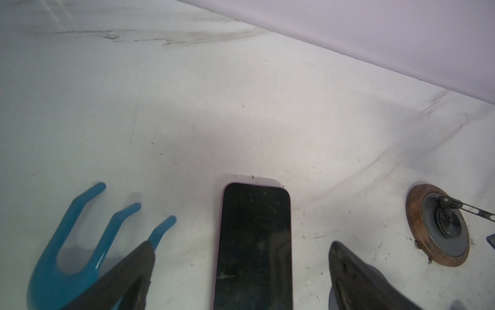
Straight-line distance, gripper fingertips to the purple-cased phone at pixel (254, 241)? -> Roughly 0.072 m
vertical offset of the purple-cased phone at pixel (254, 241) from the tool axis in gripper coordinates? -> 0.054 m down
